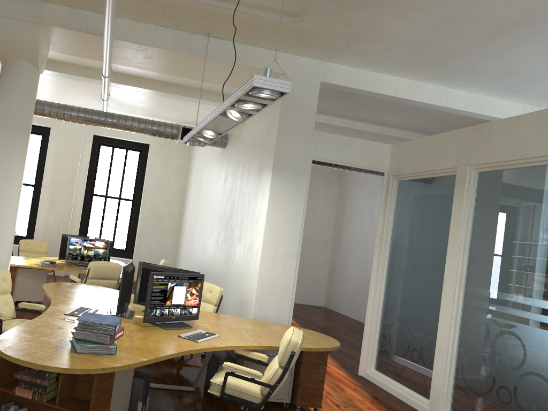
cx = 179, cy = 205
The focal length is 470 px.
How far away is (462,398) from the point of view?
17.0 feet

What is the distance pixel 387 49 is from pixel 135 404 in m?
5.29

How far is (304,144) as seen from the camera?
6796mm

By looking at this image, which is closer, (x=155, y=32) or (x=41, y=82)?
(x=155, y=32)

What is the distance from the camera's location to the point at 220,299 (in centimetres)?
670

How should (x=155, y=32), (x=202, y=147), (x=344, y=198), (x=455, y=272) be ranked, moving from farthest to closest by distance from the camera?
(x=344, y=198)
(x=202, y=147)
(x=155, y=32)
(x=455, y=272)

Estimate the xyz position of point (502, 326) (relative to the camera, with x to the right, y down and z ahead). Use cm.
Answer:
(328, 122, 481)

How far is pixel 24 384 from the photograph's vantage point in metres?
3.48

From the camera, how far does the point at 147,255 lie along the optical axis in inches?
524

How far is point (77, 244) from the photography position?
29.9 ft

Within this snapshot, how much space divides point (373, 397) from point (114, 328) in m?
4.02

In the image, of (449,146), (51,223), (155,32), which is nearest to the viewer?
(449,146)

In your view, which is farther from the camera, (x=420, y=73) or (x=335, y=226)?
(x=335, y=226)

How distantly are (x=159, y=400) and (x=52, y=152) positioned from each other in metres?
9.38

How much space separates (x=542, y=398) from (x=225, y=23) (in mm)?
5217

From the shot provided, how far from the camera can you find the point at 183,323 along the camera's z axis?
5057 millimetres

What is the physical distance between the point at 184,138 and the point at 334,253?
9.24m

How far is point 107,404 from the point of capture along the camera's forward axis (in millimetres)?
3510

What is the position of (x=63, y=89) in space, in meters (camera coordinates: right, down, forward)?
(-2.59, -2.60, 10.62)

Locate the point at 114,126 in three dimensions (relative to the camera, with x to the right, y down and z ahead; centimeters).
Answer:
(-124, -153, 917)

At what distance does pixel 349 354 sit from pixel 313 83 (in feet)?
15.3

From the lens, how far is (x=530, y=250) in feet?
15.2

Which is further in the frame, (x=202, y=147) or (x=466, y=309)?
(x=202, y=147)
